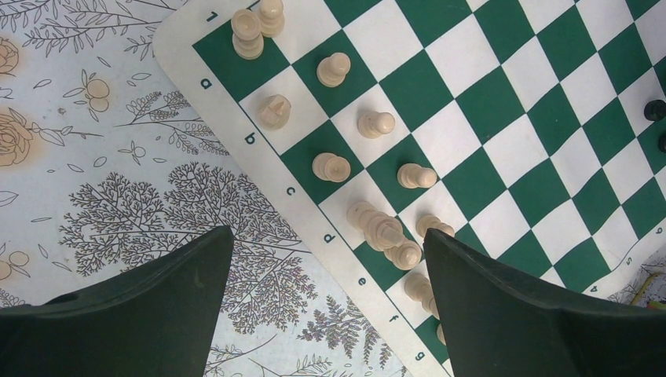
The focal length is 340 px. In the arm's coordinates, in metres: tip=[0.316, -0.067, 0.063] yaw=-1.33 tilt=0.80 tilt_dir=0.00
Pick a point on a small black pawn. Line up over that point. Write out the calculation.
Small black pawn: at (650, 111)
Where the gripper would land: (309, 214)
Gap right in the image ~ 0.256 m
Gap up in the image ~ 0.069 m
Image right, in the arm's axes = (cos(yaw), sin(yaw)) = (cos(-1.33), sin(-1.33)) = (0.238, -0.971)
Image up, in the arm's axes = (-sin(yaw), cos(yaw)) = (0.971, 0.238)
Move = gap right * image right + gap up * image up = 0.256 * (0.238, -0.971) + 0.069 * (0.971, 0.238) = (0.128, -0.232) m
Target = tip + move = (0.316, -0.067) + (0.128, -0.232) = (0.444, -0.299) m
Distance to move = sqrt(0.128**2 + (-0.232)**2) = 0.265 m
Lined up to begin with (within 0.02 m)? 0.265 >= 0.02, so no
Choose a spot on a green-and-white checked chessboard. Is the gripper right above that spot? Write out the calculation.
Green-and-white checked chessboard: at (514, 82)
Where the gripper would land: (309, 214)
Gap right in the image ~ 0.138 m
Gap up in the image ~ 0.084 m
Image right, in the arm's axes = (cos(yaw), sin(yaw)) = (cos(-1.33), sin(-1.33)) = (0.238, -0.971)
Image up, in the arm's axes = (-sin(yaw), cos(yaw)) = (0.971, 0.238)
Move = gap right * image right + gap up * image up = 0.138 * (0.238, -0.971) + 0.084 * (0.971, 0.238) = (0.114, -0.114) m
Target = tip + move = (0.316, -0.067) + (0.114, -0.114) = (0.430, -0.181) m
Distance to move = sqrt(0.114**2 + (-0.114)**2) = 0.161 m
Lined up (within 0.02 m)? 0.161 >= 0.02, so no
